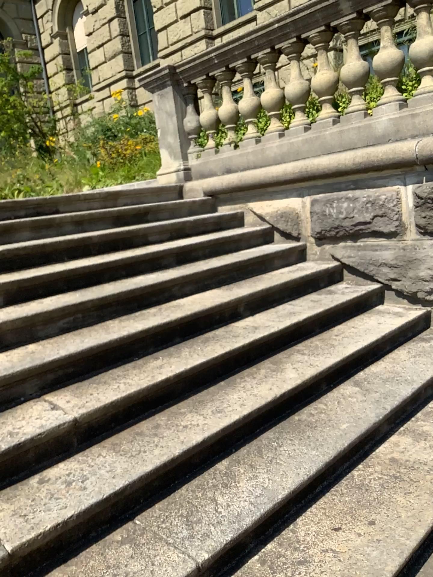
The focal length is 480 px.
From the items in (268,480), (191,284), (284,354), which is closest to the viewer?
(268,480)

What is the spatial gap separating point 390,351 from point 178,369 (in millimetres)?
1387

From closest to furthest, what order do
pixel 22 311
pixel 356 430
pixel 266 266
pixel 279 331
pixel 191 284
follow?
pixel 356 430
pixel 22 311
pixel 279 331
pixel 191 284
pixel 266 266

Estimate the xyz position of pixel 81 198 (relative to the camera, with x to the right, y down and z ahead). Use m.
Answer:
(-1.06, -0.66, 3.83)

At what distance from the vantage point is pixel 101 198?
3.89m

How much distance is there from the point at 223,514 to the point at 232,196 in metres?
2.81

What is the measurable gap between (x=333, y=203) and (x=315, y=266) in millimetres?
493

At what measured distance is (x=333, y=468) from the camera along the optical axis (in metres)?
1.99

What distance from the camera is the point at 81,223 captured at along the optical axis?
3520 millimetres

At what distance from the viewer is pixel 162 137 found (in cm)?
495

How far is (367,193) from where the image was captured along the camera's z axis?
3.22 m

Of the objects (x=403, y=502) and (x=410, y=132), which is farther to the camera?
(x=410, y=132)

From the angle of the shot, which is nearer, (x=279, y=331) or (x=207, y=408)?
(x=207, y=408)

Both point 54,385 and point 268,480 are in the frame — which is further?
point 54,385

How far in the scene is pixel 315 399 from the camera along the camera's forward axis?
2.32 meters

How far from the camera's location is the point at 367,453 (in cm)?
209

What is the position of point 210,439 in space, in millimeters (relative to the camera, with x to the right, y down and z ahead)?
(-22, 608, 1871)

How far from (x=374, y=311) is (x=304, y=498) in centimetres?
162

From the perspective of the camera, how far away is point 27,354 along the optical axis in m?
2.08

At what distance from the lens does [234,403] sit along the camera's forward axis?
207 cm

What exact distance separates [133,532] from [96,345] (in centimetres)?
92

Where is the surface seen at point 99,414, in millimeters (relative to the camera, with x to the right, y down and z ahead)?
(-453, 517, 1890)

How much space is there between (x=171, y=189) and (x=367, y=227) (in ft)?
5.64
